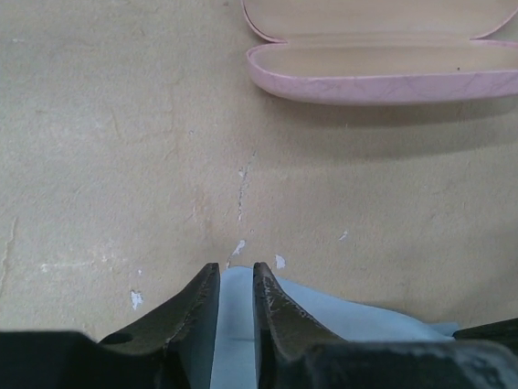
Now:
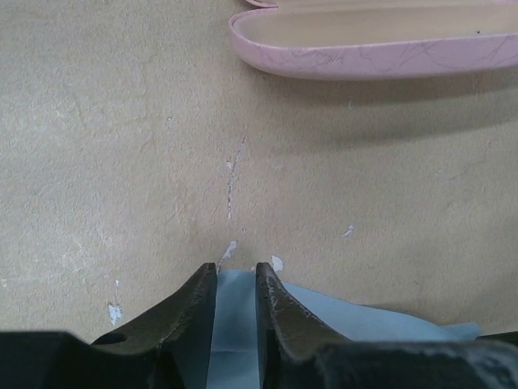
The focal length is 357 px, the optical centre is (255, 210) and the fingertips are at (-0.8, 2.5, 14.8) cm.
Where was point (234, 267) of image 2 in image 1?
[242, 263]
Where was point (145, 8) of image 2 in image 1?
[175, 40]
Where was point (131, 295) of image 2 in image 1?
[151, 283]
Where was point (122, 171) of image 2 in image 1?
[149, 175]
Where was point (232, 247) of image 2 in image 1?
[241, 245]
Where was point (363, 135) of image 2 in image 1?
[357, 153]
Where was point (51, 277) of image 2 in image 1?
[83, 265]
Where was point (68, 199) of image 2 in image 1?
[102, 198]
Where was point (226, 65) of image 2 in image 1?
[241, 89]
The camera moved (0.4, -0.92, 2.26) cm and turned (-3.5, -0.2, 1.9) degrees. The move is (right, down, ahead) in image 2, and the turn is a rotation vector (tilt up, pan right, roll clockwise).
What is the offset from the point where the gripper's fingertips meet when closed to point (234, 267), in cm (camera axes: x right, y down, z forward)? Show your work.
Same point in image 1: (242, 263)
Lens distortion: small
Corrected for the turn = (242, 263) rotated by (3.5, 0.2, -1.9) degrees = (245, 241)
Parallax in y = 241 - 267 = -26 px
Pixels from centre = 241 - 210 = 31 px
Depth = (focal length * move down - pixels from centre * move ahead) / parallax = (357 * (-0.92) - 31 * 2.26) / (-26) = (-328.44 - 70.06) / (-26) = -398.5 / (-26) = 15.3 cm
Right of the camera = (x - centre x) * depth / focal length = (234 - 255) * 15.3 / 357 = -0.9 cm
Down from the camera = (y - centre y) * depth / focal length = (267 - 210) * 15.3 / 357 = 2.4 cm
Offset = (right, down, depth) - fingertips = (-0.9, 2.4, 15.3) - (-0.8, 2.5, 14.8) = (-0.1, -0.1, 0.5) cm
Between the fingers? yes
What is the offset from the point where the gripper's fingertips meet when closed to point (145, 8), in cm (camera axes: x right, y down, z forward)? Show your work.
Same point in image 1: (175, 40)
Lens distortion: small
Corrected for the turn = (175, 40) rotated by (3.5, 0.2, -1.9) degrees = (168, 15)
Parallax in x = 168 - 145 = 23 px
Pixels from centre = 168 - 255 = -87 px
Depth = (focal length * move right - pixels from centre * move ahead) / parallax = (357 * 0.4 - (-87) * 2.26) / 23 = (142.8 - (-196.62)) / 23 = 339.42 / 23 = 14.8 cm
Right of the camera = (x - centre x) * depth / focal length = (145 - 255) * 14.8 / 357 = -4.6 cm
Down from the camera = (y - centre y) * depth / focal length = (8 - 210) * 14.8 / 357 = -8.4 cm
Offset = (right, down, depth) - fingertips = (-4.6, -8.4, 14.8) - (-0.8, 2.5, 14.8) = (-3.8, -10.9, 0.0) cm
Between the fingers? no
